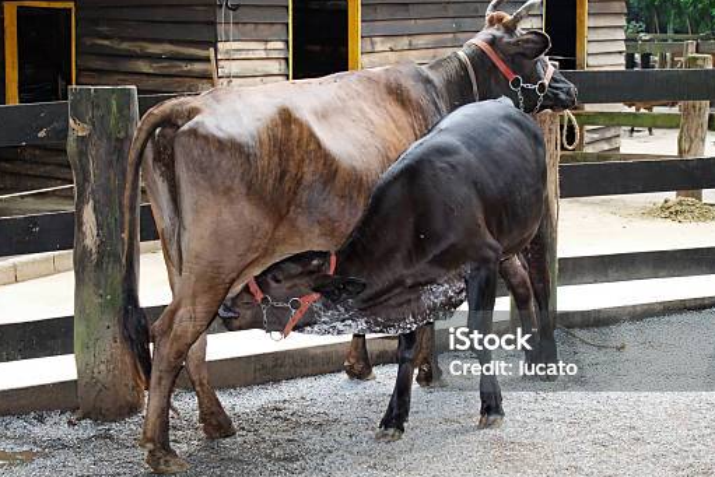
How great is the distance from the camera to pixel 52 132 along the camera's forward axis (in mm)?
6598

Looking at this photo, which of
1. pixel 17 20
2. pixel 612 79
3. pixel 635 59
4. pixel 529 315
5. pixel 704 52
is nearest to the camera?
pixel 529 315

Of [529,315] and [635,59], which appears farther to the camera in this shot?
[635,59]

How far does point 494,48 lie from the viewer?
23.3ft

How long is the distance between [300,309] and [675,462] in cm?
163

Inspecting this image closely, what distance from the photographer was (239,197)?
563cm

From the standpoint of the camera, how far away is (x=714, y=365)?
7.15m

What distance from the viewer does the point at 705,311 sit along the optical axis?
8.38 meters

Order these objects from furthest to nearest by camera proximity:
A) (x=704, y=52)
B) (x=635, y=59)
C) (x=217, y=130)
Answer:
(x=635, y=59), (x=704, y=52), (x=217, y=130)

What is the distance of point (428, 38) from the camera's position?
1540 cm

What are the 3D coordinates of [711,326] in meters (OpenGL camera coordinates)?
(2.02, -0.50, -7.99)

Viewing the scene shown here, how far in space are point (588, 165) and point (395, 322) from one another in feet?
9.16

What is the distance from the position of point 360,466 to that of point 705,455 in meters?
1.40

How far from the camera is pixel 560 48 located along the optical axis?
69.4ft

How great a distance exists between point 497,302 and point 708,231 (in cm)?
528

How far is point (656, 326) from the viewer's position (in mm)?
7989

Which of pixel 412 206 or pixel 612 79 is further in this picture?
pixel 612 79

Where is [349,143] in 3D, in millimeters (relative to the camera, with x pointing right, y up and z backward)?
(-37, 419, -6174)

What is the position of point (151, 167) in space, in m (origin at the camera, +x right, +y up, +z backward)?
(-0.85, 0.30, -5.82)

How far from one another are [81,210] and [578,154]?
34.7 ft

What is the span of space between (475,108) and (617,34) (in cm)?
1312

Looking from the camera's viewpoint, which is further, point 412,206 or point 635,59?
point 635,59

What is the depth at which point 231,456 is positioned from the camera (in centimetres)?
579
